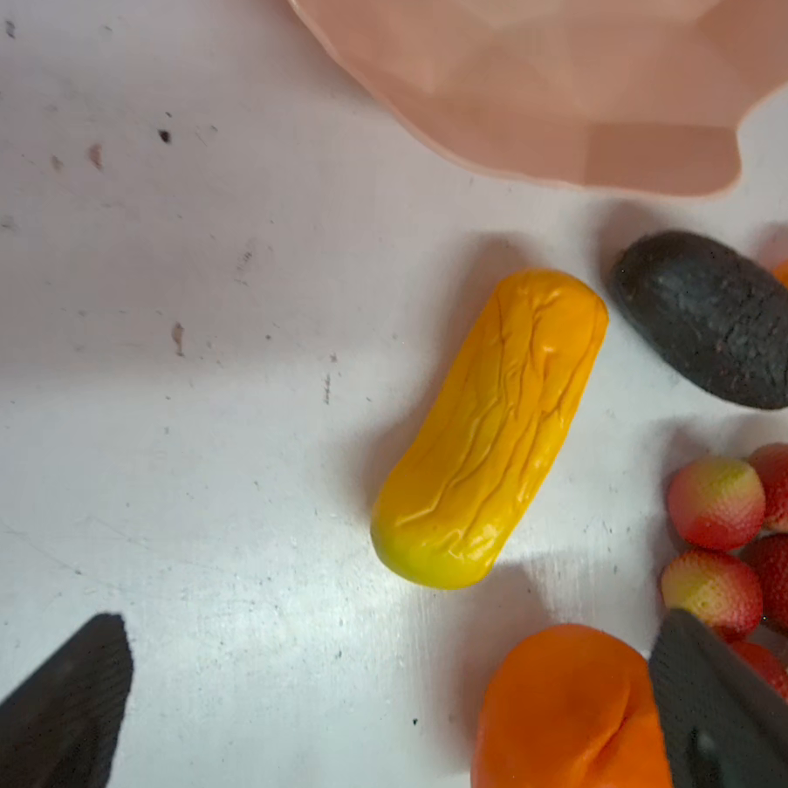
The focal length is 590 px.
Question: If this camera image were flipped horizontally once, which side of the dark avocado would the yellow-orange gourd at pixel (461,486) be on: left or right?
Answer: right

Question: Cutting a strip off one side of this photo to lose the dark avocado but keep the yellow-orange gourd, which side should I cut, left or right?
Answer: right

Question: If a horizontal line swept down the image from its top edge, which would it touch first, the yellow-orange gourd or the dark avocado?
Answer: the dark avocado

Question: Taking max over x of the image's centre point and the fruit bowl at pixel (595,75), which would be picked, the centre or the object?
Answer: the object

